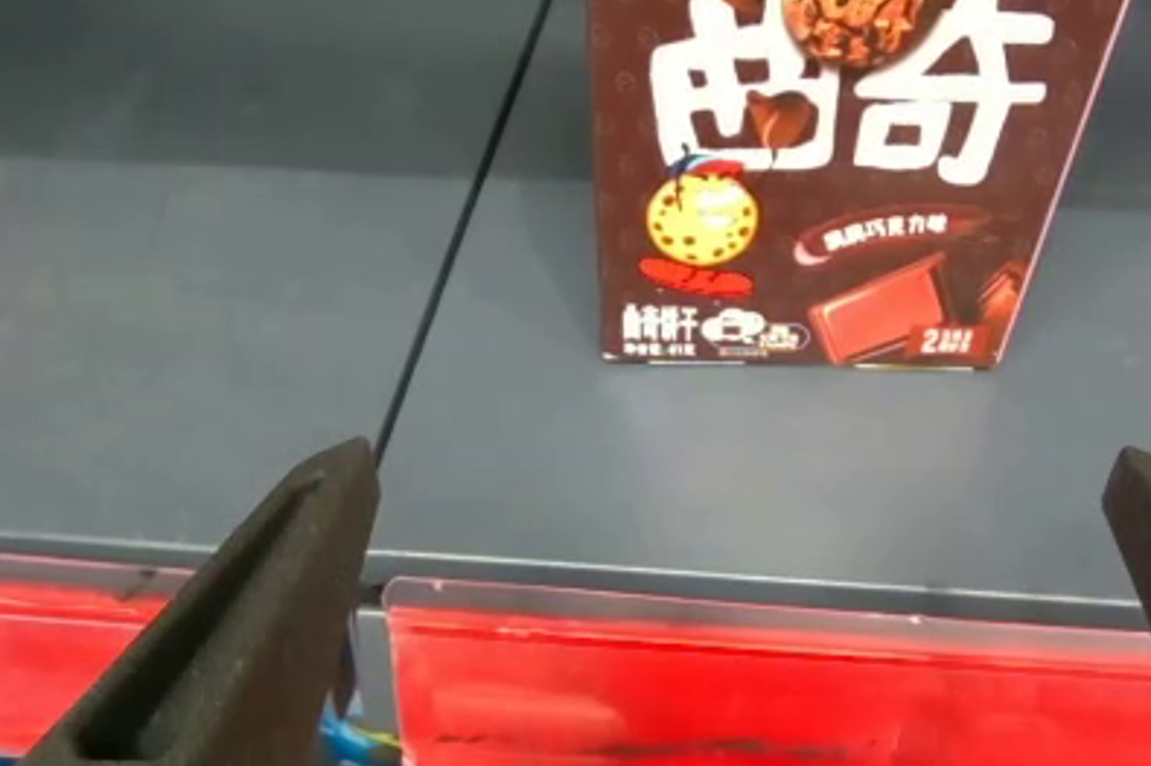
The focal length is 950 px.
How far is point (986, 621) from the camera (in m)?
0.181
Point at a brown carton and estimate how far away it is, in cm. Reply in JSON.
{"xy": [846, 155], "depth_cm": 18.3}
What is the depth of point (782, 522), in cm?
19.6
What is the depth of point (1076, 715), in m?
0.184
